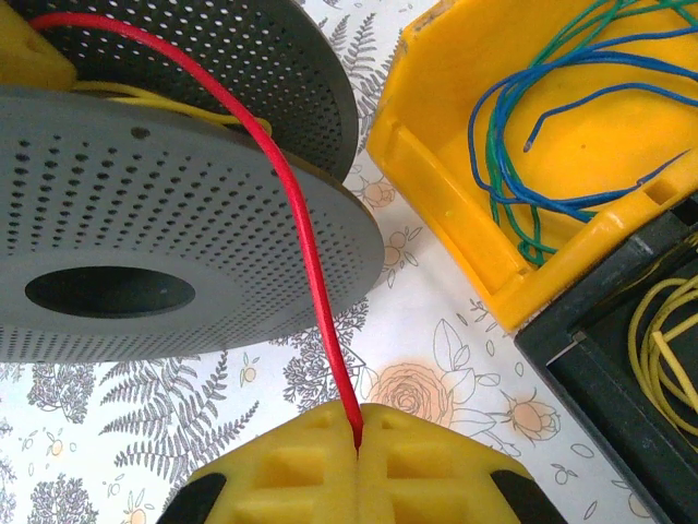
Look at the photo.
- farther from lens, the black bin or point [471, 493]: The black bin
